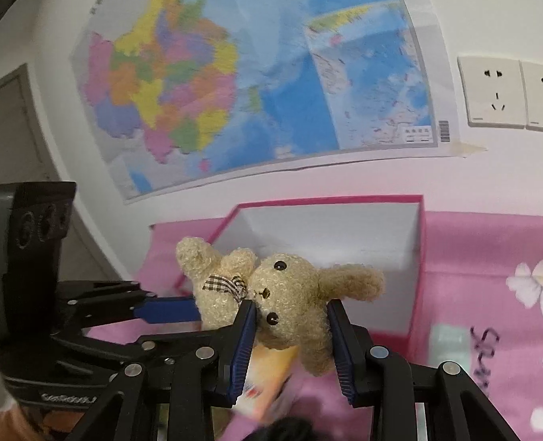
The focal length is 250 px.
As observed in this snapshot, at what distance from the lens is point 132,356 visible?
0.09 meters

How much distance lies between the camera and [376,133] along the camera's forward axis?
11.09 inches

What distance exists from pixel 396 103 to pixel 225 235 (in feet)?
1.00

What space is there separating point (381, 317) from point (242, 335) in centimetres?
22.3

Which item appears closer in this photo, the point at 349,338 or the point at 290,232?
the point at 349,338

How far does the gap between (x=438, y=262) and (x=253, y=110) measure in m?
0.34

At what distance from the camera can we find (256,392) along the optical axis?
175 millimetres

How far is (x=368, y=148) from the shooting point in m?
0.30

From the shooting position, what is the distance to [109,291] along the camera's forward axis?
0.15m

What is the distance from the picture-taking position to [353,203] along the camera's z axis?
29.6 cm

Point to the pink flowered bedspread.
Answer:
(530, 361)

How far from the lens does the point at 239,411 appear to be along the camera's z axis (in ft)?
0.56

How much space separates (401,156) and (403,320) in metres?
0.20

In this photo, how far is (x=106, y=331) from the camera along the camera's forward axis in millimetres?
415

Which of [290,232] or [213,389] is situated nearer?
[213,389]

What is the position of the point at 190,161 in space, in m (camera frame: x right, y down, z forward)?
(-0.169, -0.124, 0.486)

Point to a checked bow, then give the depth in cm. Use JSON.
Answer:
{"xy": [221, 284], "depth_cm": 12.4}

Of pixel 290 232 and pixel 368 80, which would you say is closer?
pixel 368 80

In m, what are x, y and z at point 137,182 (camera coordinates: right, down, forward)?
(-0.402, -0.121, 0.655)
